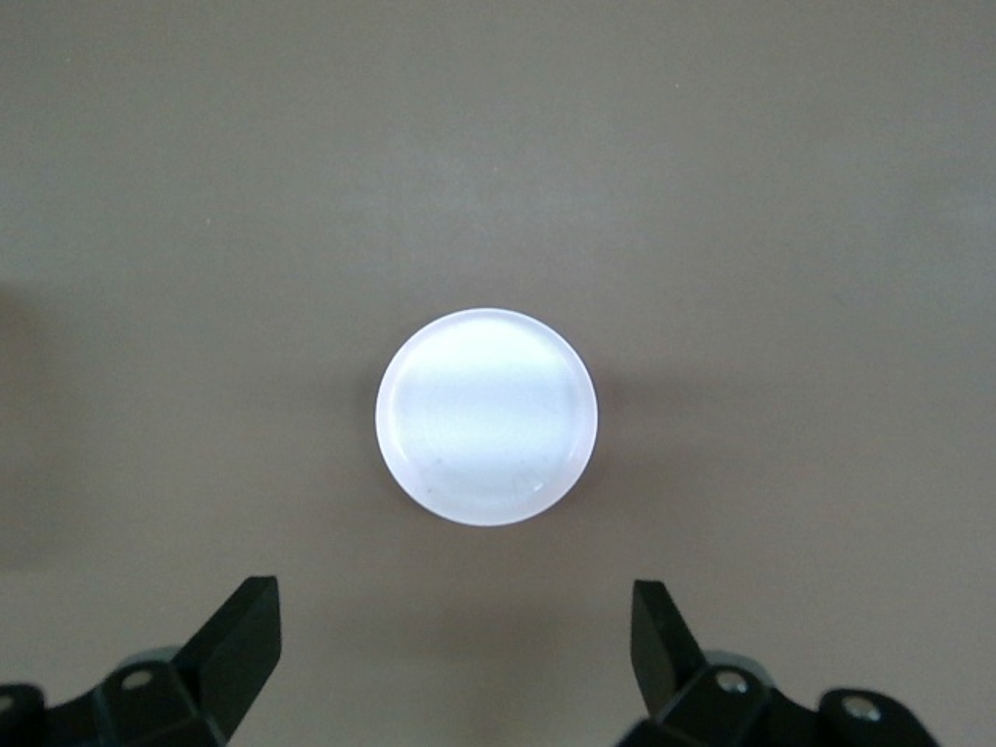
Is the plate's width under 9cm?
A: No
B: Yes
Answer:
A
